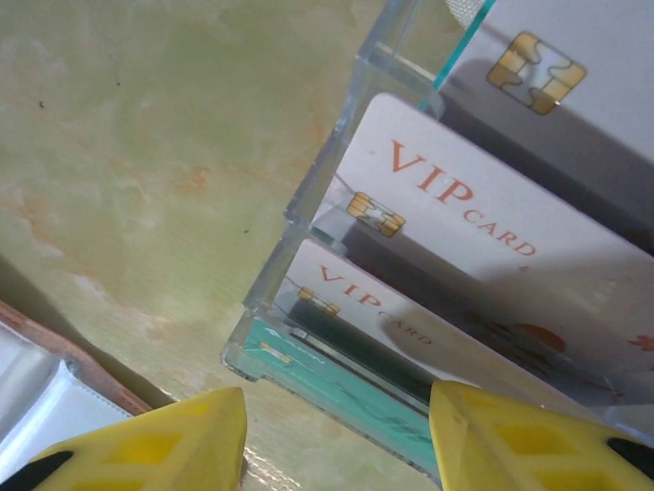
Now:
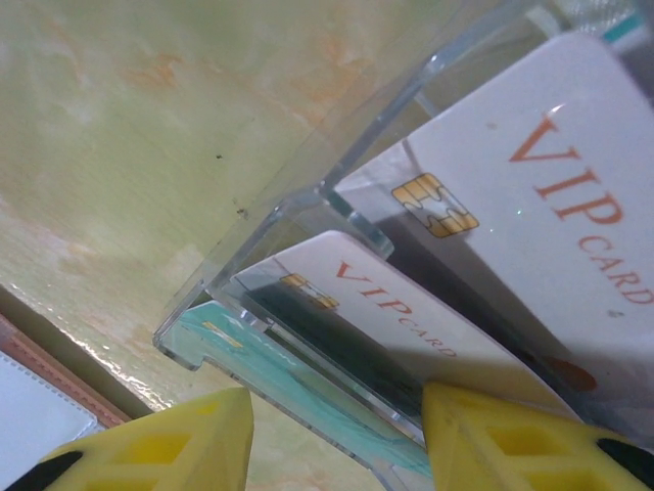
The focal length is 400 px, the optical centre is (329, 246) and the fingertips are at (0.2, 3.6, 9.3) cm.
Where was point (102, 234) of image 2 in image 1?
[173, 306]
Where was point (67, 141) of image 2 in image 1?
[142, 243]
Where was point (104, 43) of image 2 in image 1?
[157, 171]
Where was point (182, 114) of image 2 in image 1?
[215, 206]
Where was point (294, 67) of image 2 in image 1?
[290, 151]
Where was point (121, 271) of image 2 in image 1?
[189, 332]
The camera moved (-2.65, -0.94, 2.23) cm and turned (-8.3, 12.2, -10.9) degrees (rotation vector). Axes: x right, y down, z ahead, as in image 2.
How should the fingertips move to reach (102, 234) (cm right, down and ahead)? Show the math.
Match in image 1: (173, 306)
Lens distortion: small
With the camera's turn undone = (173, 306) rotated by (8.3, -12.2, 10.9) degrees = (62, 209)
Parallax in x = 62 - 102 = -40 px
Pixels from centre = 62 - 329 = -267 px
Depth = (focal length * move right - pixels from centre * move ahead) / parallax = (400 * (-2.65) - (-267) * 2.23) / (-40) = (-1060 - (-595.41)) / (-40) = -464.59 / (-40) = 11.6 cm
Right of the camera = (x - centre x) * depth / focal length = (102 - 329) * 11.6 / 400 = -6.6 cm
Down from the camera = (y - centre y) * depth / focal length = (234 - 246) * 11.6 / 400 = -0.3 cm
Offset = (right, down, depth) - fingertips = (-6.6, -0.3, 11.6) - (0.2, 3.6, 9.3) = (-6.8, -3.9, 2.3) cm
Between the fingers? no
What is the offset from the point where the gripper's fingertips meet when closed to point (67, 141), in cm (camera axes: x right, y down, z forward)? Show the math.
Match in image 1: (142, 243)
Lens distortion: small
With the camera's turn undone = (142, 243) rotated by (8.3, -12.2, 10.9) degrees = (31, 130)
Parallax in x = 31 - 67 = -36 px
Pixels from centre = 31 - 329 = -298 px
Depth = (focal length * move right - pixels from centre * move ahead) / parallax = (400 * (-2.65) - (-298) * 2.23) / (-36) = (-1060 - (-664.54)) / (-36) = -395.46 / (-36) = 11.0 cm
Right of the camera = (x - centre x) * depth / focal length = (67 - 329) * 11.0 / 400 = -7.2 cm
Down from the camera = (y - centre y) * depth / focal length = (141 - 246) * 11.0 / 400 = -2.9 cm
Offset = (right, down, depth) - fingertips = (-7.2, -2.9, 11.0) - (0.2, 3.6, 9.3) = (-7.4, -6.5, 1.7) cm
Between the fingers? no
